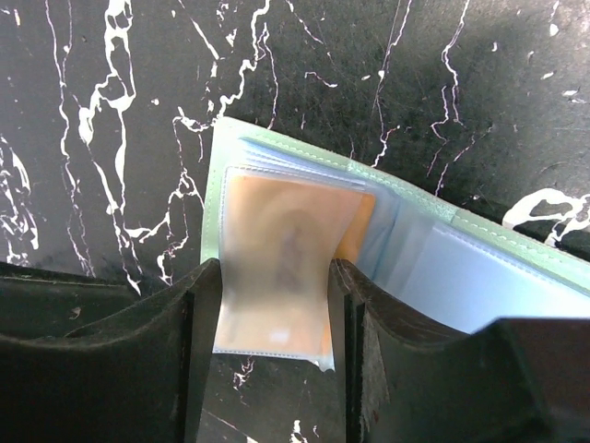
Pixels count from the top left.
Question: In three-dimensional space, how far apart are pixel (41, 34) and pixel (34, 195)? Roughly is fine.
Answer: 112 mm

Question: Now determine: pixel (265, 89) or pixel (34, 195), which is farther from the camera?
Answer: Looks like pixel (34, 195).

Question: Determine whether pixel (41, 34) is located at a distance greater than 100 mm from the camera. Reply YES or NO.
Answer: YES

